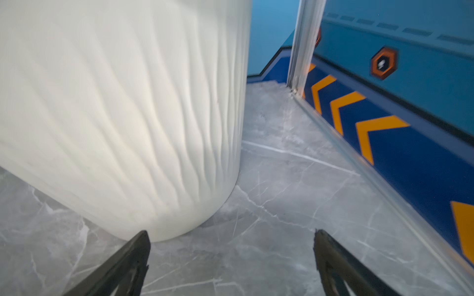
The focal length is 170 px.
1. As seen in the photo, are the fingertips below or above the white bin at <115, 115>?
below
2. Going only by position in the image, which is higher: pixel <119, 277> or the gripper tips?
the gripper tips
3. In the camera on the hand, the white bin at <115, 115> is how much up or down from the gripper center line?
up by 6.3 cm
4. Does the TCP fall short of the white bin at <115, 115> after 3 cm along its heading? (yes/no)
no
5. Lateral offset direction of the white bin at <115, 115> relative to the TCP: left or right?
left
